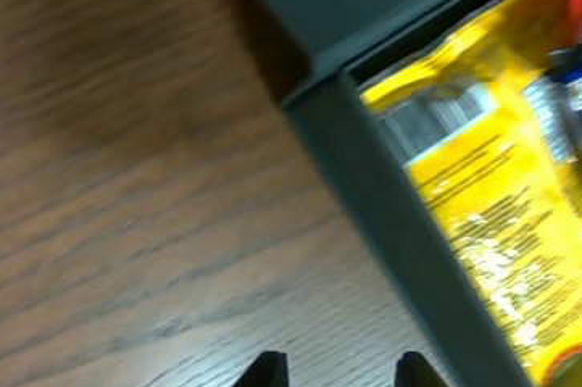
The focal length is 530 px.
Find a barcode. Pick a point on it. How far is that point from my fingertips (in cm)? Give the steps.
Where the fingertips would meet: pixel (332, 377), depth ≈ 9.5 cm
Barcode: pixel (432, 116), depth ≈ 16.9 cm
Ahead = object depth - fingertip depth = 16.9 - 9.5 = 7.4 cm
Right of the fingertips ≈ 3.1 cm
Down from the fingertips ≈ -5.8 cm
Total distance = √(ahead² + right² + down²) = √(7.4² + 3.1² + (-5.8)²) = 9.9 cm
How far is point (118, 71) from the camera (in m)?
0.18
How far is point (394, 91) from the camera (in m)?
0.17
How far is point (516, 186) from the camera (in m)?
0.17
